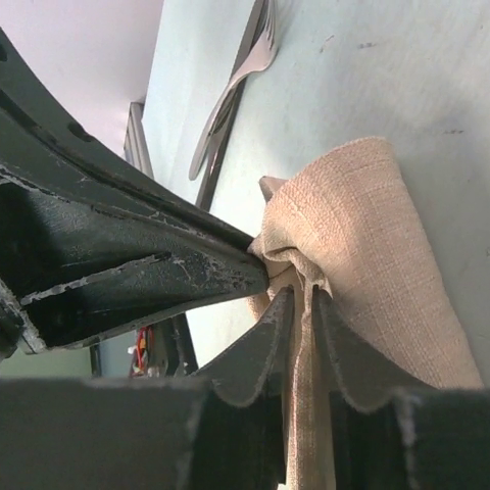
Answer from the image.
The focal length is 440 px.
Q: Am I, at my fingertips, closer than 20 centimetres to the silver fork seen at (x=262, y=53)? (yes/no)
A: Yes
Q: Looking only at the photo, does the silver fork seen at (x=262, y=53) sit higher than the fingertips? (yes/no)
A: Yes.
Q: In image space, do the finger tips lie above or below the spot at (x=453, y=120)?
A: In the 2D image, the finger tips are below the spot at (x=453, y=120).
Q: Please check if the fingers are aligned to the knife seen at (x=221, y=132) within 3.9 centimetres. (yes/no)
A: No
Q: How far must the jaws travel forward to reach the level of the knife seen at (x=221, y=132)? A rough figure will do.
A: Something like 6 inches.
